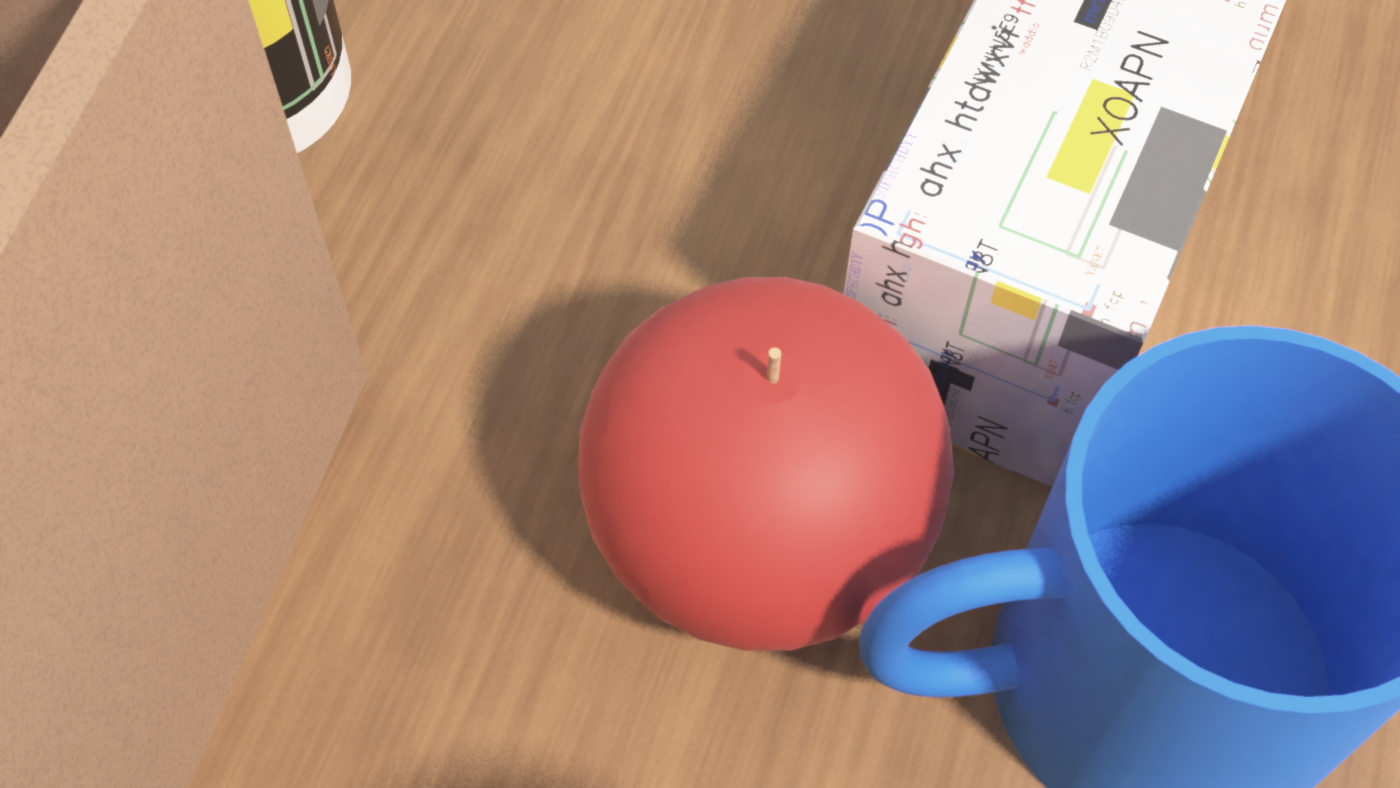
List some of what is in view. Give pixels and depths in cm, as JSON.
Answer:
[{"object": "box", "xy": [1050, 203], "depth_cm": 38.5}]

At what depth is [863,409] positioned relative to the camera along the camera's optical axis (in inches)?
14.23

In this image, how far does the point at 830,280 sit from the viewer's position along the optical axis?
18.29 inches

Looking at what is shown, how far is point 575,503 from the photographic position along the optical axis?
0.43 m

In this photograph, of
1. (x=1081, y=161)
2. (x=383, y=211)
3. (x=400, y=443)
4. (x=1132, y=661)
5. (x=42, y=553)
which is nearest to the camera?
(x=42, y=553)

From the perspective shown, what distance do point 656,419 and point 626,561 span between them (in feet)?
0.11

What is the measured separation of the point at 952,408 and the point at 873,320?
5.3cm

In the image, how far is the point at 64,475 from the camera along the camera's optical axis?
0.989 ft

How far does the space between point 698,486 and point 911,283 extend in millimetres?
72

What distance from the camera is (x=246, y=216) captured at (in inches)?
13.76

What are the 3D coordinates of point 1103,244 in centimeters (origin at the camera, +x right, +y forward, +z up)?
(8.7, 37.9, 3.2)

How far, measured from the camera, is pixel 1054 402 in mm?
402

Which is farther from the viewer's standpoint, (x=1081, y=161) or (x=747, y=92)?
(x=747, y=92)

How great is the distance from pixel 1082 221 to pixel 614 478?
116mm

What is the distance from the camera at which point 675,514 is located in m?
0.36

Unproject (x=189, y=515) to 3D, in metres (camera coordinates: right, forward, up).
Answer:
(-0.105, 0.359, -0.025)

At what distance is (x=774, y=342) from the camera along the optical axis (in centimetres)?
36.6

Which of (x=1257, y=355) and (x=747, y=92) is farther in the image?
(x=747, y=92)
